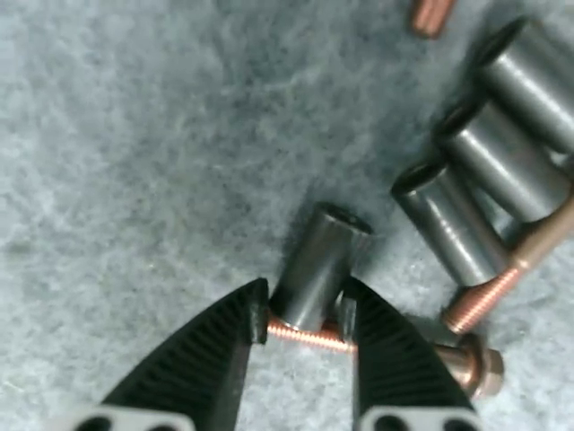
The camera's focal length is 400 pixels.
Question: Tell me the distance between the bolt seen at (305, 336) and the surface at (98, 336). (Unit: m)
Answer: Somewhere around 0.07 m.

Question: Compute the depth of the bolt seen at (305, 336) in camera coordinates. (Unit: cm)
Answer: About 12 cm.

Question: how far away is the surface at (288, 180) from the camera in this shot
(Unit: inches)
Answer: Somewhere near 5 in.

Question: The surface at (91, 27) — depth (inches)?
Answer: Its depth is about 4 in.

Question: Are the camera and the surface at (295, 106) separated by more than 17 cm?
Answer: No

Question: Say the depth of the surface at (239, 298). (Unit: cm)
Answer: The surface at (239, 298) sits about 11 cm away.

